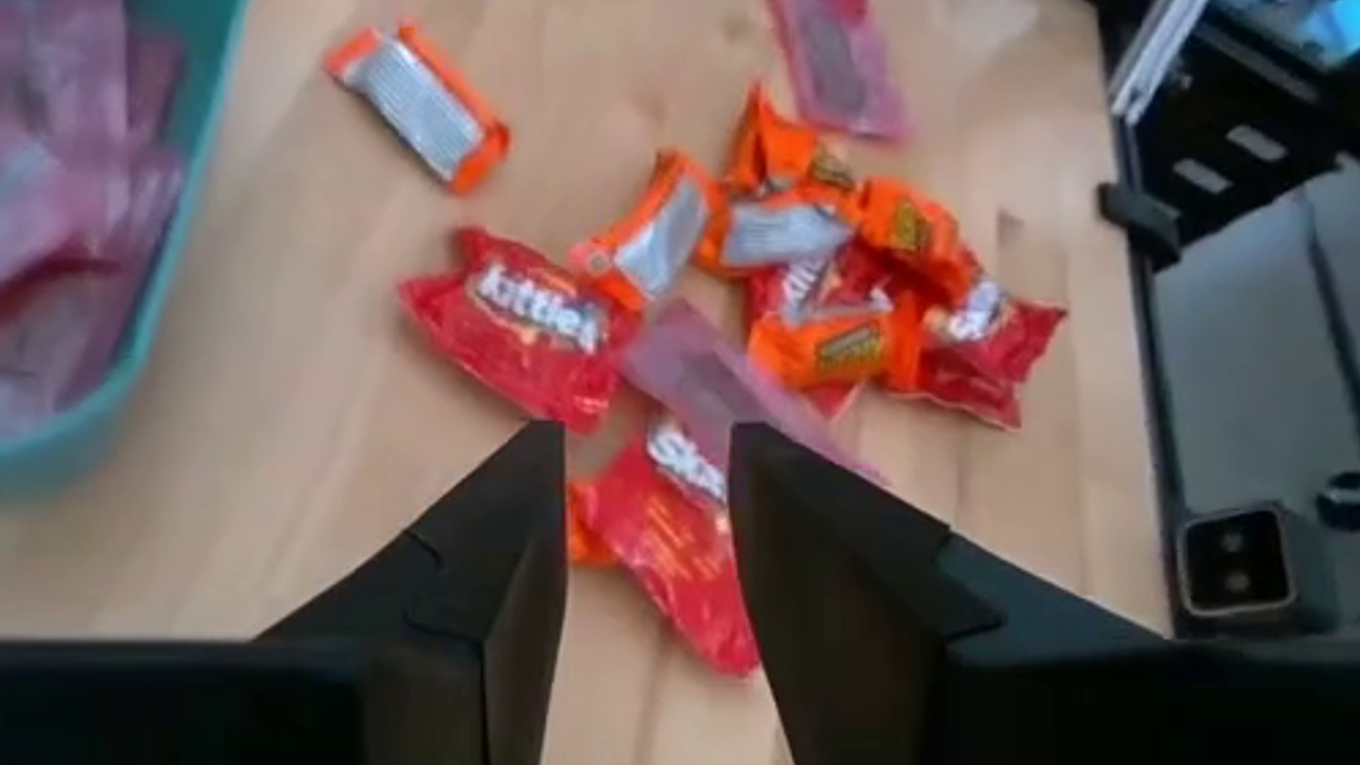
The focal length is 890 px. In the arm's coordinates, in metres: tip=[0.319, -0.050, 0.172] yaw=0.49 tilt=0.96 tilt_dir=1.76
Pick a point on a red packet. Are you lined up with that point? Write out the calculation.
Red packet: at (533, 331)
Spot straight below the gripper: (377, 681)
Error right in the image ≈ 0.038 m
Error up in the image ≈ 0.114 m
Image right, in the arm's axes = (cos(yaw), sin(yaw)) = (cos(0.49), sin(0.49)) = (0.882, 0.471)
Image up, in the arm's axes = (-sin(yaw), cos(yaw)) = (-0.471, 0.882)
Move = error right × image right + error up × image up = 0.038 × (0.882, 0.471) + 0.114 × (-0.471, 0.882) = (-0.020, 0.118) m
Target = tip + move = (0.319, -0.050) + (-0.020, 0.118) = (0.299, 0.068) m
Length of the move = √((-0.020)² + 0.118²) = 0.120 m
Lined up (within 0.02 m)? 0.120 ≥ 0.02, so no
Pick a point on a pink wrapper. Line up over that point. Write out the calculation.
Pink wrapper: at (831, 39)
Spot straight below the gripper: (377, 681)
Error right in the image ≈ 0.204 m
Error up in the image ≈ 0.331 m
Image right, in the arm's axes = (cos(yaw), sin(yaw)) = (cos(0.49), sin(0.49)) = (0.882, 0.471)
Image up, in the arm's axes = (-sin(yaw), cos(yaw)) = (-0.471, 0.882)
Move = error right × image right + error up × image up = 0.204 × (0.882, 0.471) + 0.331 × (-0.471, 0.882) = (0.024, 0.388) m
Target = tip + move = (0.319, -0.050) + (0.024, 0.388) = (0.343, 0.338) m
Length of the move = √(0.024² + 0.388²) = 0.389 m
Lined up already (within 0.02 m)? 0.389 ≥ 0.02, so no
